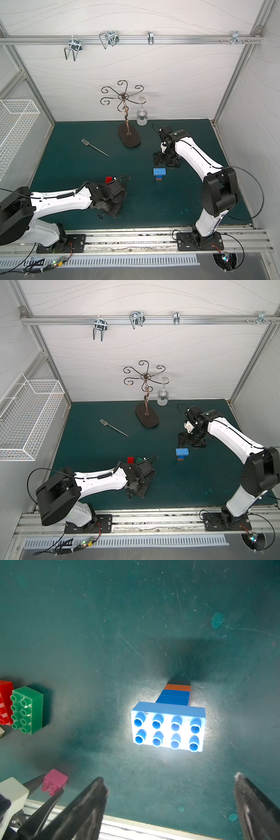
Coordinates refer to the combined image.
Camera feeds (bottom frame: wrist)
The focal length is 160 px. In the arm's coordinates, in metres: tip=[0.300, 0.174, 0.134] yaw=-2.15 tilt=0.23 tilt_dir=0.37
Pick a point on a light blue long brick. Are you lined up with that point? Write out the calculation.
Light blue long brick: at (168, 727)
Where the gripper would land: (174, 746)
Gap right in the image ≈ -0.005 m
Gap up in the image ≈ 0.016 m
Image right, in the arm's axes = (cos(yaw), sin(yaw)) = (cos(-2.15), sin(-2.15)) = (-0.547, -0.837)
Image up, in the arm's axes = (-sin(yaw), cos(yaw)) = (0.837, -0.547)
Move = gap right × image right + gap up × image up = -0.005 × (-0.547, -0.837) + 0.016 × (0.837, -0.547) = (0.016, -0.005) m
New position = tip + move = (0.300, 0.174) + (0.016, -0.005) = (0.316, 0.169) m
Length of the move = √(0.016² + (-0.005)²) = 0.017 m
Lined up (within 0.02 m)? 0.017 < 0.02, so yes
